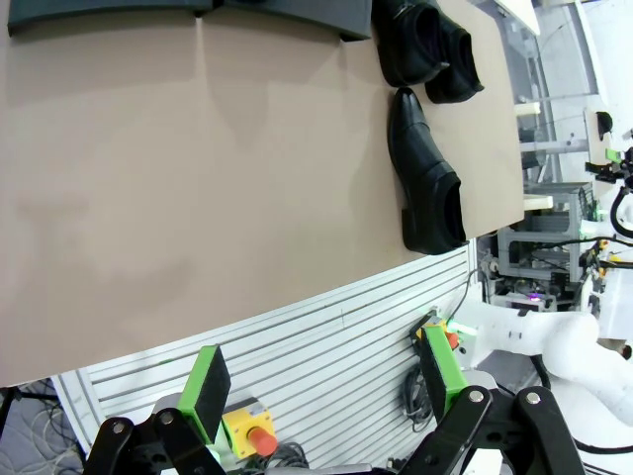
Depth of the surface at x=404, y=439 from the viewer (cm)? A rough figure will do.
Maybe 86 cm.
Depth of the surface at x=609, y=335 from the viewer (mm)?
That's 1745 mm.
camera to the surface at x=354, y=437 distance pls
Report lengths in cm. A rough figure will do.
I'd estimate 75 cm.
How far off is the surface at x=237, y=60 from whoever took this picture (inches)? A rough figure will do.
Estimated at 15 in.
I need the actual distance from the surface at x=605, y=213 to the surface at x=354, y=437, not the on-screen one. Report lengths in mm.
Approximately 2759 mm.
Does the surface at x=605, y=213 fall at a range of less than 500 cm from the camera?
Yes.
